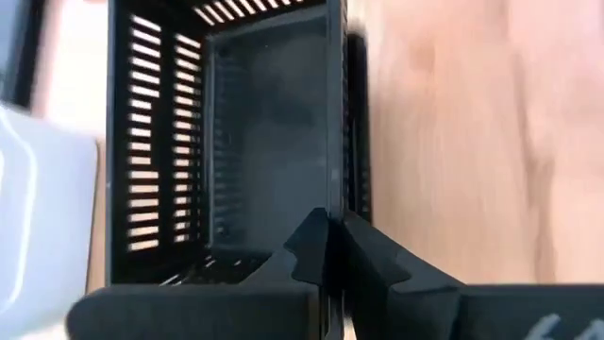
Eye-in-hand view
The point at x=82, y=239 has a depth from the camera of 28.2 centimeters.
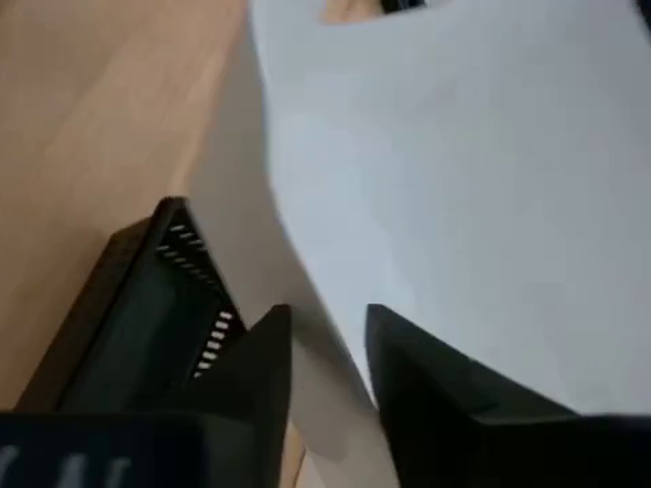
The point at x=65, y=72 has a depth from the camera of 19.7 centimeters.
